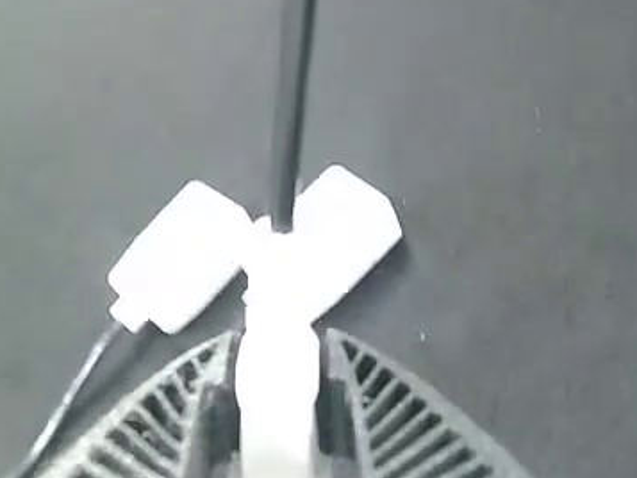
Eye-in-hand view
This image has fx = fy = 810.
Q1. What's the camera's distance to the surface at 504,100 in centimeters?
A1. 29.8 centimetres

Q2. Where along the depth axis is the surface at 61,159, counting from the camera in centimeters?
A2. 36.2 centimetres

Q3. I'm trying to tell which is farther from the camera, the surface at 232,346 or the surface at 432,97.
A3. The surface at 432,97

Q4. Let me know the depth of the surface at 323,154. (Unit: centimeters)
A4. 31.3 centimetres

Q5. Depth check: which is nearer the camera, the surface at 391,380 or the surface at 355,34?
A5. The surface at 391,380

